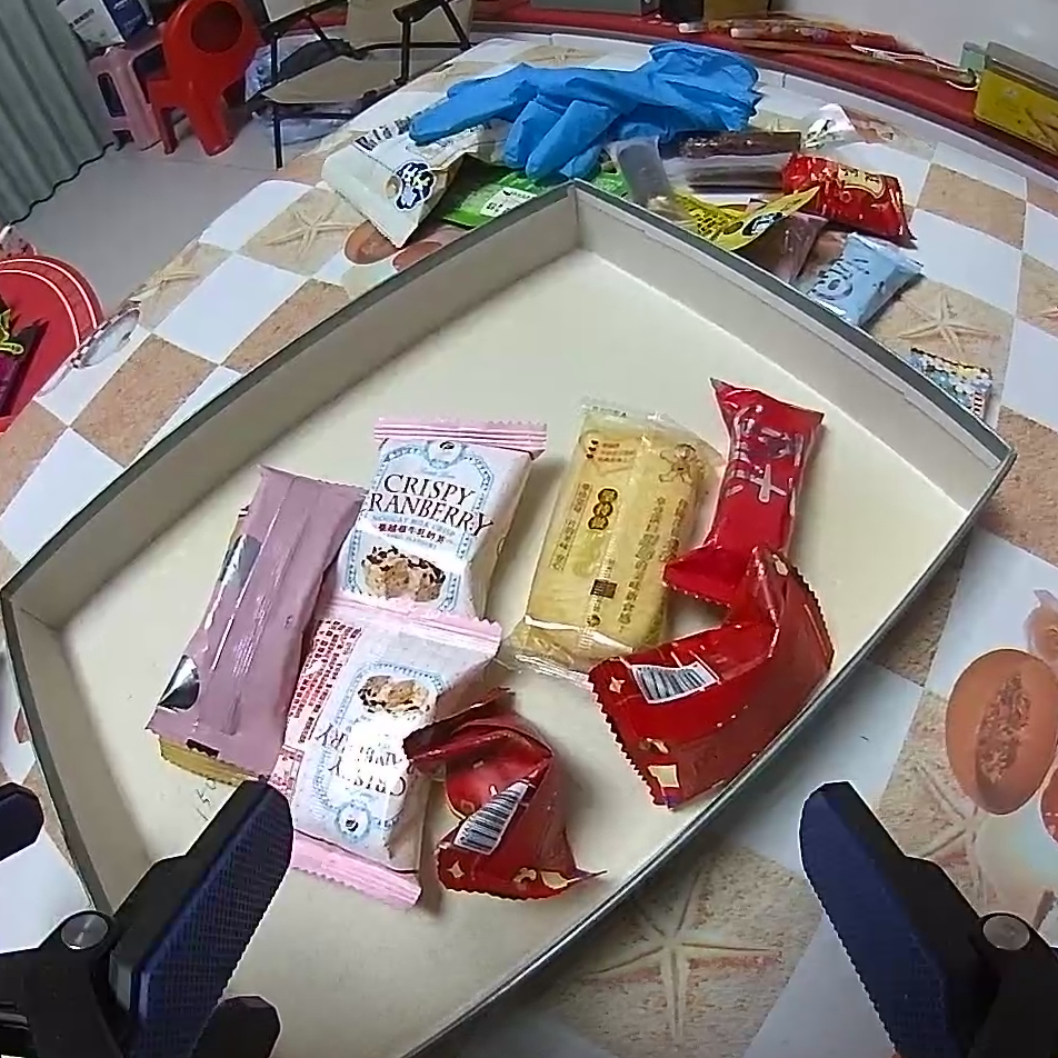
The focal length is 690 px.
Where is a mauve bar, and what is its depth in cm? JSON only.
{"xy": [260, 628], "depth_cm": 17.5}
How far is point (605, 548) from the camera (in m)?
0.185
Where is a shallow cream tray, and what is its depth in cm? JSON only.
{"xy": [871, 372], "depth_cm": 19.6}
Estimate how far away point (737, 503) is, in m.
0.175
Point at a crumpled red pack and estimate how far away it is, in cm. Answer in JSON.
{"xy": [499, 795], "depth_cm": 14.3}
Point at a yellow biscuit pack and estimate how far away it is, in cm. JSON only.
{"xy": [621, 539], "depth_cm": 18.6}
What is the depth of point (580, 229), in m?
0.264
